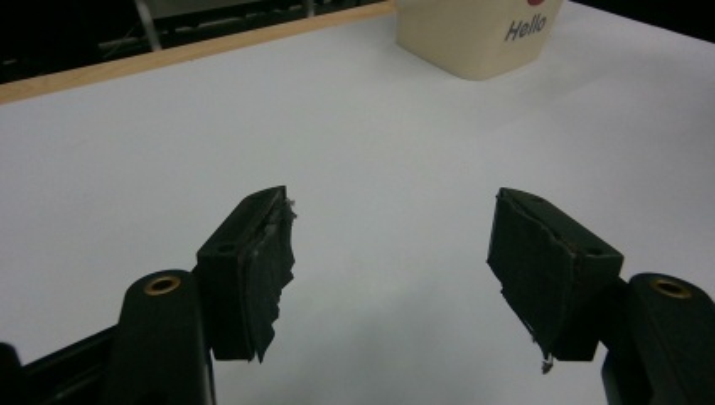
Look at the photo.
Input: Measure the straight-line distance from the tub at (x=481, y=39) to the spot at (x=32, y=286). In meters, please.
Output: Looks like 0.403 m.
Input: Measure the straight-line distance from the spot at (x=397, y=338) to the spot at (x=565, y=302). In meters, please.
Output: Looks like 0.127 m.
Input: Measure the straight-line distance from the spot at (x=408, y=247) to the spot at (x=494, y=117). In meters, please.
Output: Looks like 0.184 m.
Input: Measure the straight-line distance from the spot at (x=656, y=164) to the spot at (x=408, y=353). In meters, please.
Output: Looks like 0.275 m.
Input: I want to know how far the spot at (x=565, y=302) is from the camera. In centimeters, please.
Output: Close to 7.2 cm.
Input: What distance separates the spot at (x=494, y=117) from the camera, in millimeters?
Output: Approximately 342 mm.
